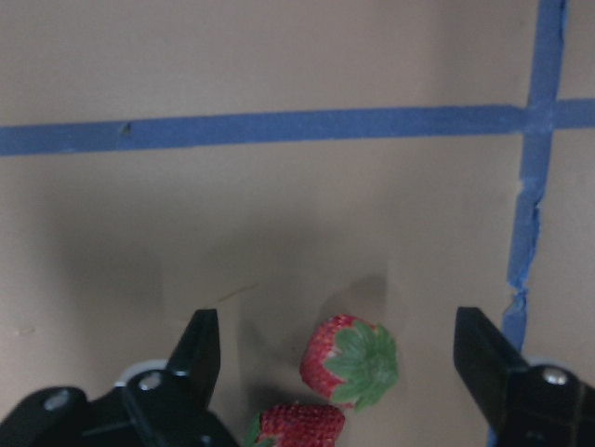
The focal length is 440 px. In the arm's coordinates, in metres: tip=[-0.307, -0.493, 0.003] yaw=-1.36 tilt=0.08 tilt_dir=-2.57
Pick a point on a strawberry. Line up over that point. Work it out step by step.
Strawberry: at (348, 365)
Spot straight below the gripper: (336, 327)
Error right in the image ≈ 0.002 m
Error up in the image ≈ -0.001 m
Image right, in the arm's axes = (cos(yaw), sin(yaw)) = (cos(-1.36), sin(-1.36)) = (0.209, -0.978)
Image up, in the arm's axes = (-sin(yaw), cos(yaw)) = (0.978, 0.209)
Move = error right * image right + error up * image up = 0.002 * (0.209, -0.978) + (-0.001) * (0.978, 0.209) = (-0.001, -0.002) m
Goal = tip + move = (-0.307, -0.493) + (-0.001, -0.002) = (-0.308, -0.495) m
Distance to move = sqrt((-0.001)^2 + (-0.002)^2) = 0.002 m
Already lined up (within 0.02 m)? 0.002 < 0.02, so yes
